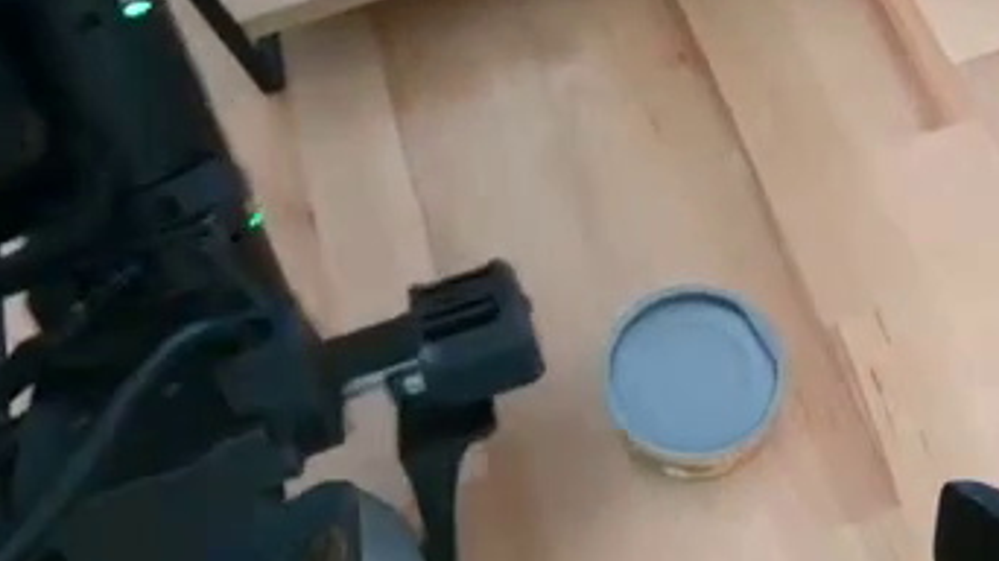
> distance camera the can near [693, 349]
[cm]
34 centimeters.
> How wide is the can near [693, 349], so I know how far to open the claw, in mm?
Around 62 millimeters across.
